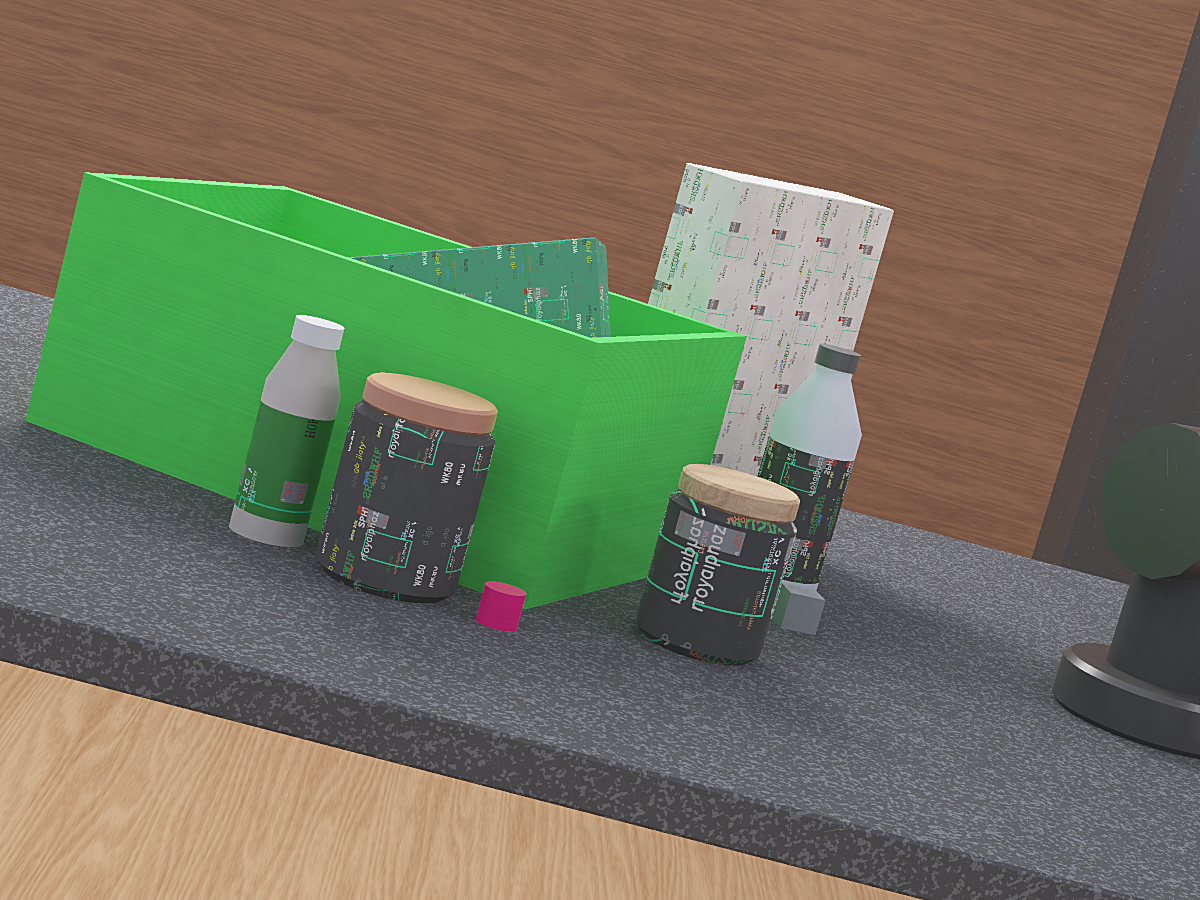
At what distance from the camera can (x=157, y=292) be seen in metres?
1.72

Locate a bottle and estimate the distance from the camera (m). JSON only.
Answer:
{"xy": [815, 457], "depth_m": 1.829}

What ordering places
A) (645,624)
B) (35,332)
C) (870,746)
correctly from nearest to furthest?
(870,746)
(645,624)
(35,332)

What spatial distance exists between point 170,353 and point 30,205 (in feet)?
10.63

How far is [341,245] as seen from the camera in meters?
1.95

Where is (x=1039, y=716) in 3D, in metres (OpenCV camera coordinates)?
(0.283, 0.172, 1.717)

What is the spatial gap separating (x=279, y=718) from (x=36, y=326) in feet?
2.73

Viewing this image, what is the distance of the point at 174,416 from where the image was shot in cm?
171.7

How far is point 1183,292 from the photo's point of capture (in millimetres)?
2933

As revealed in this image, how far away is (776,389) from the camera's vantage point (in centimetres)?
196.9

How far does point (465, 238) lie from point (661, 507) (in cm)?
298.1

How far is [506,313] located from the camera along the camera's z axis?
63.78 inches

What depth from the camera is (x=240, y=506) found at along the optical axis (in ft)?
5.30

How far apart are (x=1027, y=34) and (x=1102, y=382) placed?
1.65m

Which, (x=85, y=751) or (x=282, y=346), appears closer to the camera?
(x=282, y=346)

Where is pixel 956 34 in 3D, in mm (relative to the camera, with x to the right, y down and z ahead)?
(609, -710, 4551)

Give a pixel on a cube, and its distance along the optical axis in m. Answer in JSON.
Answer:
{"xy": [798, 609], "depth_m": 1.765}

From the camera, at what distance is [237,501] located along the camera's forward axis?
162.0cm

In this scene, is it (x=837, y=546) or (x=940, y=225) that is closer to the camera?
(x=837, y=546)
